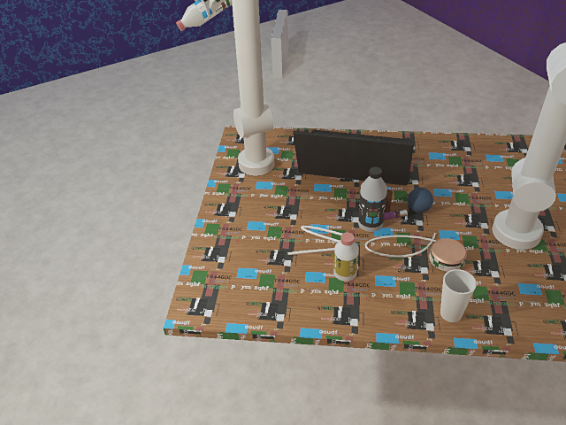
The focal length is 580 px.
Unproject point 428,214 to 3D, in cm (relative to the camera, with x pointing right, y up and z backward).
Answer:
(38.6, -0.6, -152.6)

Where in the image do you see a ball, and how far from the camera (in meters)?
[420, 199], 1.488 meters

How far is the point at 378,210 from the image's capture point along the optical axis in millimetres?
1438

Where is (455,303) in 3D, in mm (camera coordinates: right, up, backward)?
(364, -192, -1217)

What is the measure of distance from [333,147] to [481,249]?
45.3 cm

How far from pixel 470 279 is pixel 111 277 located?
6.000 feet

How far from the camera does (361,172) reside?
1.600 metres

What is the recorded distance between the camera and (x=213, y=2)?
1731mm

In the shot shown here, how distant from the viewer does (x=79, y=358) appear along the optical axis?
7.582 feet

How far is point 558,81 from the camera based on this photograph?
1.122 metres

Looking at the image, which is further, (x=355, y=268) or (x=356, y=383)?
(x=356, y=383)

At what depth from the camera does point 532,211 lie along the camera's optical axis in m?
1.345

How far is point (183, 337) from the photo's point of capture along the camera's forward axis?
2366 mm

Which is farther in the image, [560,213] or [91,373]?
[91,373]

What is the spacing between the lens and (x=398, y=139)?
1.757 meters

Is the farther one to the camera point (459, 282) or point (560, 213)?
point (560, 213)

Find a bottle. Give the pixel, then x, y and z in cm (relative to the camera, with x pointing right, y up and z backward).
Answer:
[201, 14], at (-24.6, 59.4, -172.9)

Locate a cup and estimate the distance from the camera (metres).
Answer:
(454, 299), 1.210 metres

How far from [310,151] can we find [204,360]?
1.111 metres

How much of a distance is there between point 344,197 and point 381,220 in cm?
15.7
